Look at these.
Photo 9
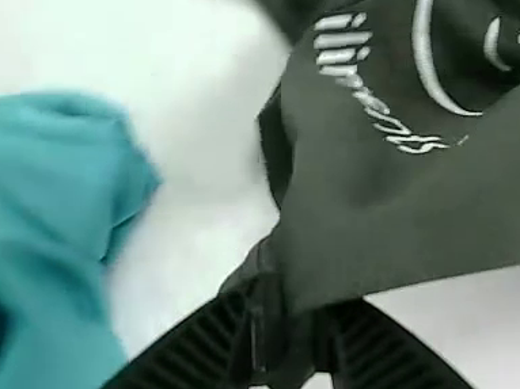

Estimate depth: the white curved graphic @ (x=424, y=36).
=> It's roughly 22.5 cm from the lens.
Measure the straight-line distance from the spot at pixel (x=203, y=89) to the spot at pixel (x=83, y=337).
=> Approximately 11.1 cm.
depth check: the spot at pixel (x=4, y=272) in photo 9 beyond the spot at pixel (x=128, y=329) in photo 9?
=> No.
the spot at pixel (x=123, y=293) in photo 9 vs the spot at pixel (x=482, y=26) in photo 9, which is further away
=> My answer is the spot at pixel (x=123, y=293) in photo 9.
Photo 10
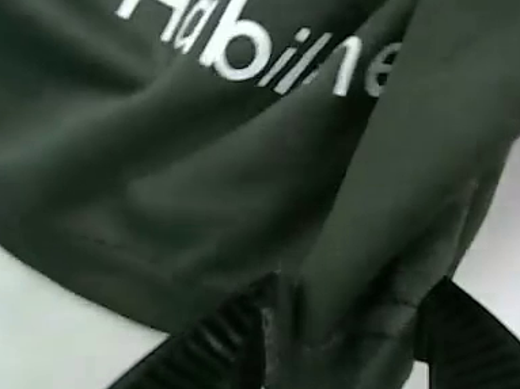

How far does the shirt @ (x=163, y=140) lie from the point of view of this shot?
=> That's 15.0 cm.
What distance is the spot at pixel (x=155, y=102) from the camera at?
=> It's roughly 14.7 cm from the lens.
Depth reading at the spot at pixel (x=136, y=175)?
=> Approximately 15.5 cm.
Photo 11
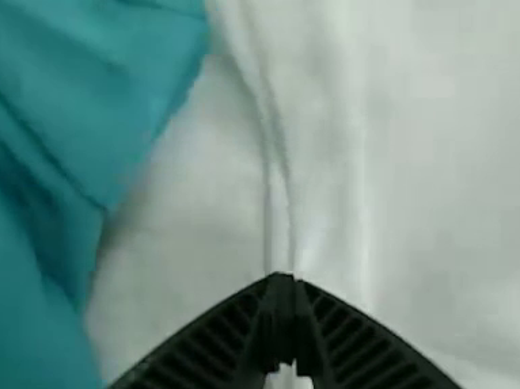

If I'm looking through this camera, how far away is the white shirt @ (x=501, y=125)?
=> About 13.5 cm.
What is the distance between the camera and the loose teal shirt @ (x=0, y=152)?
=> It's roughly 12.5 cm from the lens.
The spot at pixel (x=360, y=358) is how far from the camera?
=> 10.0 cm.
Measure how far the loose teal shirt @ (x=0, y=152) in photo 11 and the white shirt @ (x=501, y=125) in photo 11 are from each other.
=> Looks like 10.5 cm.
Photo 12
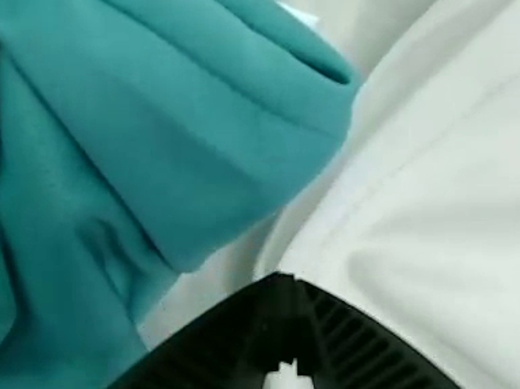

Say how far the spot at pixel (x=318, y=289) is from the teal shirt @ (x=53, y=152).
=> I get 5.6 cm.
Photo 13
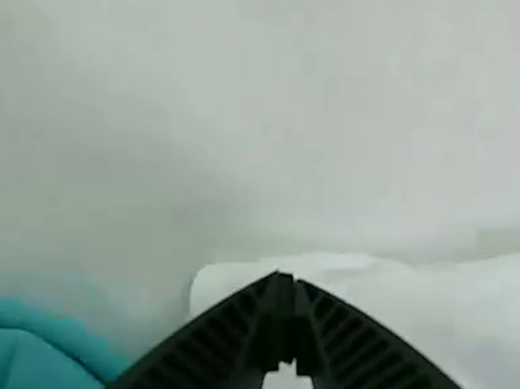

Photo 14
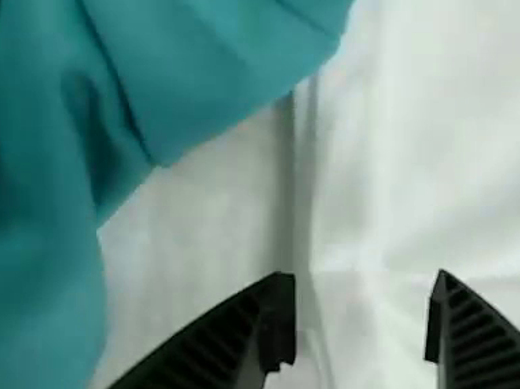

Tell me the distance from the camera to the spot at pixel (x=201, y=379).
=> Roughly 9.7 cm from the viewpoint.
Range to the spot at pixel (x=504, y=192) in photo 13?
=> Roughly 14.0 cm.
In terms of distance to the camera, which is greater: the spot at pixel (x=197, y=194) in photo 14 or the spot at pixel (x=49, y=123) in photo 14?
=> The spot at pixel (x=197, y=194) in photo 14 is further.
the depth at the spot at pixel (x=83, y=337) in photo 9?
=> I'd say 24.5 cm.
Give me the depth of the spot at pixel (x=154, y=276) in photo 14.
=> Roughly 16.5 cm.
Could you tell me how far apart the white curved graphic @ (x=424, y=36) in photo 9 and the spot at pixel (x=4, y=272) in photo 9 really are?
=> My estimate is 17.6 cm.
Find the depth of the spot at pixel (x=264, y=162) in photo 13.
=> Close to 14.7 cm.
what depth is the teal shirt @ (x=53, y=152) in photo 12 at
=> Approximately 10.6 cm.
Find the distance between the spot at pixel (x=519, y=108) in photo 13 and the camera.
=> It's about 13.6 cm away.
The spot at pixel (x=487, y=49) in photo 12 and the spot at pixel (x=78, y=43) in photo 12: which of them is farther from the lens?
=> The spot at pixel (x=487, y=49) in photo 12 is the more distant one.
